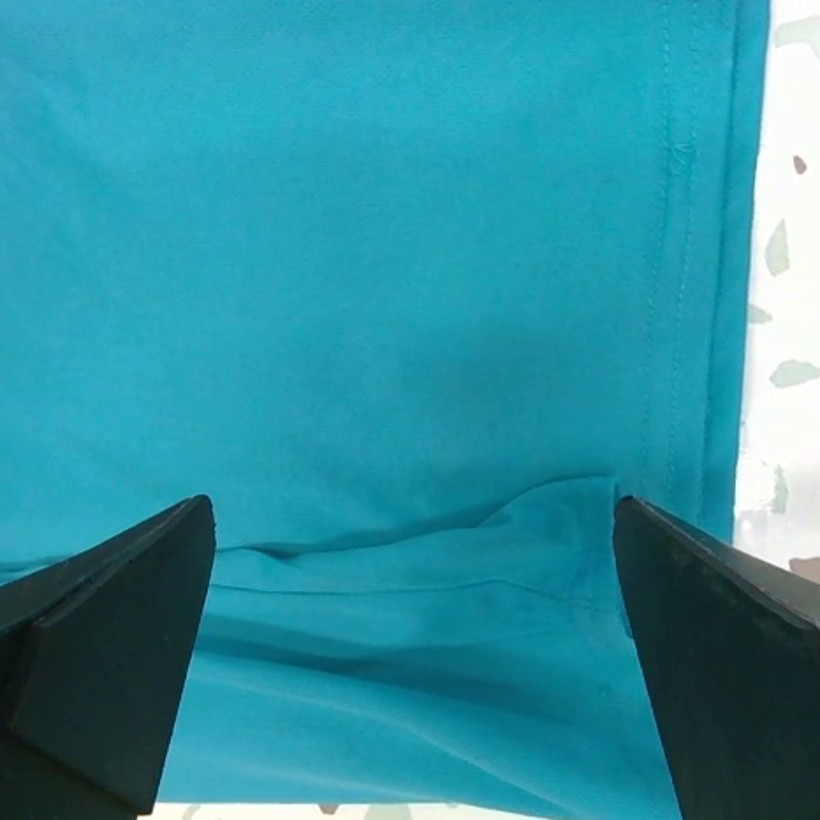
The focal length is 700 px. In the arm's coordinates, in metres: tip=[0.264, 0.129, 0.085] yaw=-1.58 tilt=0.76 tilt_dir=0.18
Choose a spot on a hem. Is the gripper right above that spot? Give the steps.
Hem: at (687, 317)
Going straight down, the gripper lands at: (456, 457)
Offset right in the image: about 0.068 m
Offset up in the image: about 0.045 m
Image right, in the arm's axes = (cos(yaw), sin(yaw)) = (cos(-1.58), sin(-1.58)) = (-0.009, -1.000)
Image up, in the arm's axes = (-sin(yaw), cos(yaw)) = (1.000, -0.009)
Move = offset right * image right + offset up * image up = 0.068 * (-0.009, -1.000) + 0.045 * (1.000, -0.009) = (0.044, -0.068) m
Target = tip + move = (0.264, 0.129) + (0.044, -0.068) = (0.308, 0.061) m
Length of the move = sqrt(0.044^2 + (-0.068)^2) = 0.081 m
Lined up (within 0.02 m)? 0.081 >= 0.02, so no
